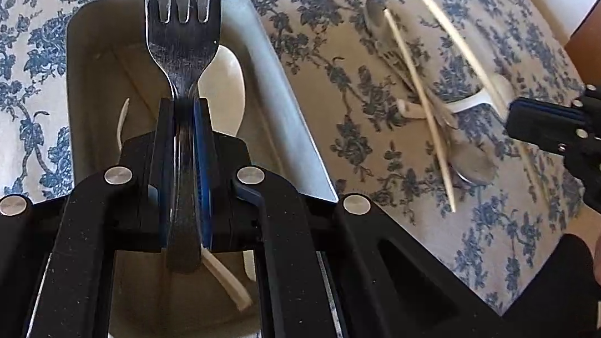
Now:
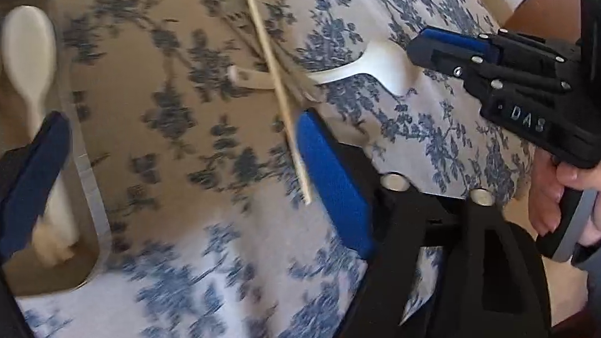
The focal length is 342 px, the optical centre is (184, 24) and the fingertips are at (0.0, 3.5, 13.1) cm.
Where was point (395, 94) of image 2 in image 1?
[502, 120]
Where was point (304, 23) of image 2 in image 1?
[436, 60]
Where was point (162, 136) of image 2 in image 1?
[349, 162]
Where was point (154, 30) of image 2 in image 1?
[327, 67]
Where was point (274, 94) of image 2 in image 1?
[426, 122]
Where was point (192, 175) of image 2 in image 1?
[374, 194]
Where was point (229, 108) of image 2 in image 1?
[394, 136]
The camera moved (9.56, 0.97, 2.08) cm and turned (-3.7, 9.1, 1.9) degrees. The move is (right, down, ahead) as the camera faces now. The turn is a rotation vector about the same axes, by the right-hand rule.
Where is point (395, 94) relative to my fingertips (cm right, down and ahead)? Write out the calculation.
Match in image 1: (502, 120)
Lens distortion: too large to triangulate
Depth by eye ≈ 23.2 cm
Right of the camera ≈ 16.9 cm
Down from the camera ≈ 5.6 cm
From the fingertips = (right, down, depth) − fingertips = (16.9, 5.6, 23.2) − (0.0, 3.5, 13.1) = (16.9, 2.1, 10.1) cm
Is that point where the fingertips would close? no
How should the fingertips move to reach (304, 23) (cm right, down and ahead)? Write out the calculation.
Match in image 1: (436, 60)
Lens distortion: too large to triangulate
Depth by eye ≈ 27.4 cm
Right of the camera ≈ 10.1 cm
Down from the camera ≈ 0.0 cm
From the fingertips = (right, down, depth) − fingertips = (10.1, 0.0, 27.4) − (0.0, 3.5, 13.1) = (10.1, -3.5, 14.3) cm
Is that point where the fingertips would close? no
